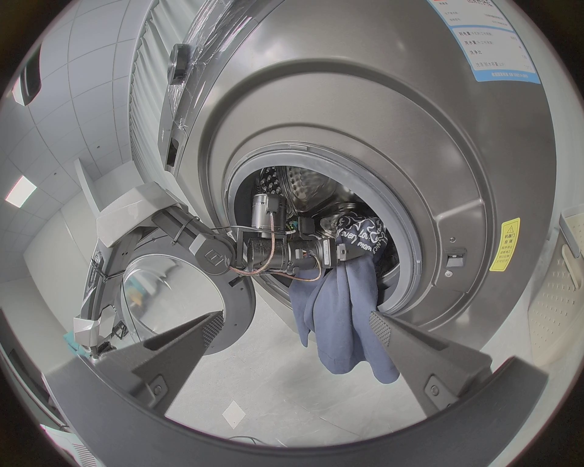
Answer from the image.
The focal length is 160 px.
1. How far does the camera sit from the point at (307, 195) (meters)? Digits only.
0.530
2. Please verify whether the lens is less than 0.3 meters from the point at (284, 355). Reply YES or NO.
NO
3. Camera distance of the point at (362, 114) (meters)? Digits only.
0.092
4. Tell me how far into the scene the point at (246, 175) sits, measured from the camera. I need it in meters. Digits only.
0.193
5. What is the distance between the camera and the point at (313, 137) (meters)? Digits only.
0.126
6. From where the camera stands, is the point at (262, 340) or the point at (281, 149) closer?
point at (281, 149)
7. what's the real distance the point at (246, 175) to the point at (313, 137)
I need it in meters. Digits only.
0.103
